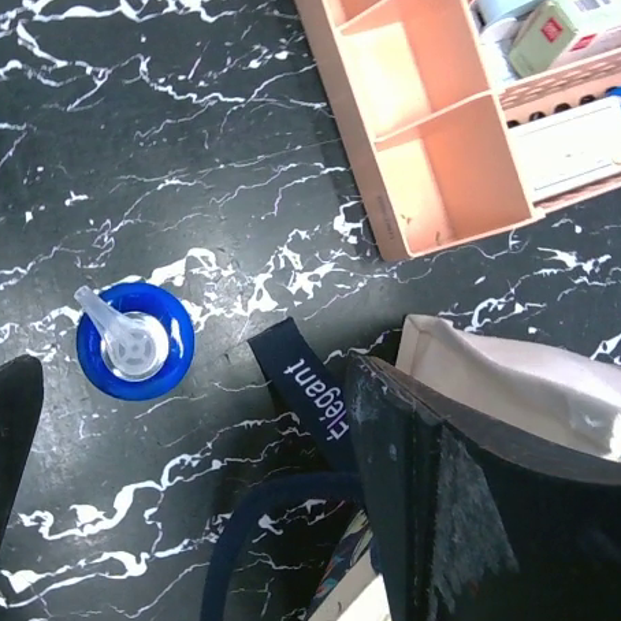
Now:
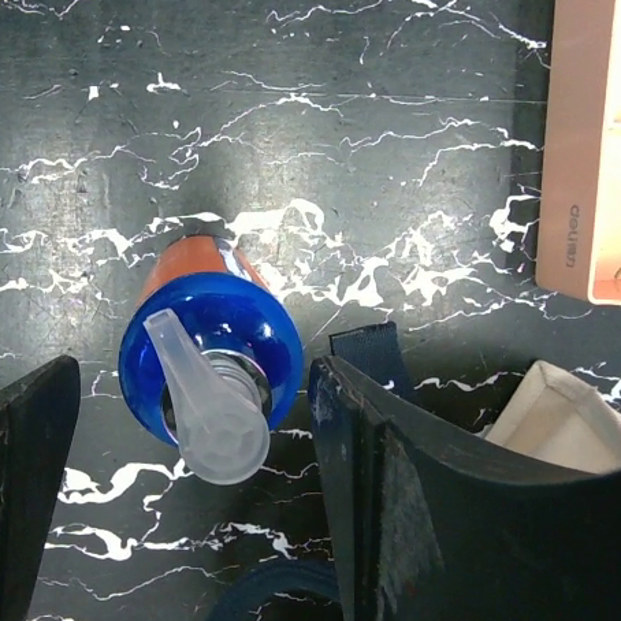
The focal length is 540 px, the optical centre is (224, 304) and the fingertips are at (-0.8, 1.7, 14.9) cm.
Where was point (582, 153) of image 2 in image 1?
[371, 163]
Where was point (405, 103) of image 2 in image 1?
[245, 165]
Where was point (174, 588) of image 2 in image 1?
[190, 588]
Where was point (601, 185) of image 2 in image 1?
[385, 178]
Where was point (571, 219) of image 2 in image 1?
[380, 207]
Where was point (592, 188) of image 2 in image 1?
[381, 181]
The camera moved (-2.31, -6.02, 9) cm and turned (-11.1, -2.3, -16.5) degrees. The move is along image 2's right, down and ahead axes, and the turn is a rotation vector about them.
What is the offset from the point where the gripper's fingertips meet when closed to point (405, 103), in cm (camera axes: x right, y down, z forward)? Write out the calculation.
In image 1: (245, 165)
Lens distortion: small
Corrected for the turn = (245, 165) rotated by (11.1, 2.3, 16.5) degrees = (326, 63)
Parallax in x = 326 - 405 = -79 px
Pixels from centre = 326 - 224 = 102 px
Depth = (focal length × move right - pixels from centre × move ahead) / parallax = (540 × (-2.31) - 102 × 9) / (-79) = (-1247.4 - 918) / (-79) = -2165.4 / (-79) = 27.4 cm
Right of the camera = (x - centre x) × depth / focal length = (405 - 224) × 27.4 / 540 = 9.2 cm
Down from the camera = (y - centre y) × depth / focal length = (103 - 304) × 27.4 / 540 = -10.2 cm
Offset = (right, down, depth) - fingertips = (9.2, -10.2, 27.4) - (-0.8, 1.7, 14.9) = (10.0, -11.9, 12.5) cm
Between the fingers? no
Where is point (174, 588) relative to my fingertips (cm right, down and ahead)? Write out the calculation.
In image 1: (190, 588)
Lens distortion: small
Corrected for the turn = (190, 588) rotated by (11.1, 2.3, 16.5) degrees = (154, 450)
Parallax in y = 450 - 588 = -138 px
Pixels from centre = 450 - 304 = 146 px
Depth = (focal length × move down - pixels from centre × move ahead) / parallax = (540 × (-6.02) - 146 × 9) / (-138) = (-3250.8 - 1314) / (-138) = -4564.8 / (-138) = 33.1 cm
Right of the camera ≈ -3.1 cm
Down from the camera ≈ 17.6 cm
Offset = (right, down, depth) - fingertips = (-3.1, 17.6, 33.1) - (-0.8, 1.7, 14.9) = (-2.3, 15.9, 18.2) cm
Between the fingers? no
